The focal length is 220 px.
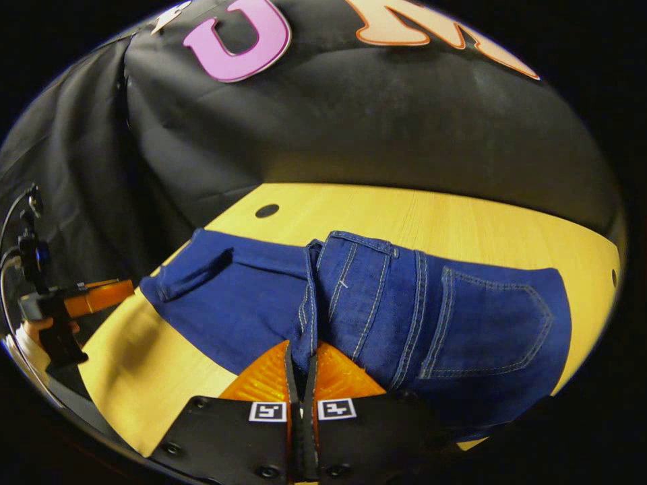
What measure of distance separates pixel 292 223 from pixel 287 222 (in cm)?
1.4

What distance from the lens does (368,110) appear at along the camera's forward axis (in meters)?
0.342

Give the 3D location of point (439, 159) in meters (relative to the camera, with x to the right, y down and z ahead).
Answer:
(0.243, -0.192, 0.370)

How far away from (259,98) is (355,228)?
40.7 centimetres

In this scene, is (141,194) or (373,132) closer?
(373,132)

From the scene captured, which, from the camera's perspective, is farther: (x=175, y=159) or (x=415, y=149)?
(x=175, y=159)

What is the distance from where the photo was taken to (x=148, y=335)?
0.861 feet

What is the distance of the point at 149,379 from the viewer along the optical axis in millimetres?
188

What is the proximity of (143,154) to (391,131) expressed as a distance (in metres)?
1.034

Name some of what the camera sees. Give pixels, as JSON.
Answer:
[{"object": "jeans", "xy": [421, 316]}]

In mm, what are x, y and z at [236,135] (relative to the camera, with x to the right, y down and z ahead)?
(-232, -342, 494)

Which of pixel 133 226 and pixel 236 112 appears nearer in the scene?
pixel 236 112

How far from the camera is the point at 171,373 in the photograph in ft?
0.669

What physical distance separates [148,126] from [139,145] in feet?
0.547

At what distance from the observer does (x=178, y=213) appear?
85.8 cm

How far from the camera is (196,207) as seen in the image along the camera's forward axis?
2.662 ft

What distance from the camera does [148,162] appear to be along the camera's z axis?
69.6 cm

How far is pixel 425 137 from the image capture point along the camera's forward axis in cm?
34.4
